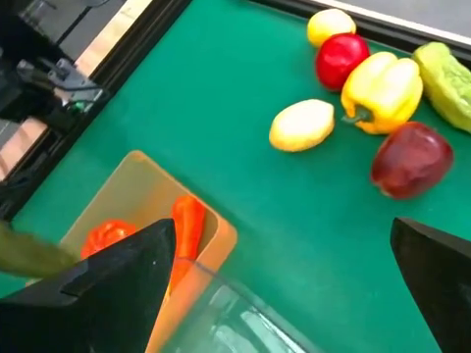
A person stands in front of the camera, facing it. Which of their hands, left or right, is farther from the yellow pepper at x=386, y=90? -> right
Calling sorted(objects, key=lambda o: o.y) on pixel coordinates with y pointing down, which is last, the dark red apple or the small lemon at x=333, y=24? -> the dark red apple
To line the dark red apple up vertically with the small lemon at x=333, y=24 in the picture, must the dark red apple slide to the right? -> no
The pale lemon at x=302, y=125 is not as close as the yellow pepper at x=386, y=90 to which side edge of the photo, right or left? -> right
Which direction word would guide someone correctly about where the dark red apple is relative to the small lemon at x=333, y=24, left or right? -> right
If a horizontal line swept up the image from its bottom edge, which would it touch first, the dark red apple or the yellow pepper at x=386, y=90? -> the dark red apple
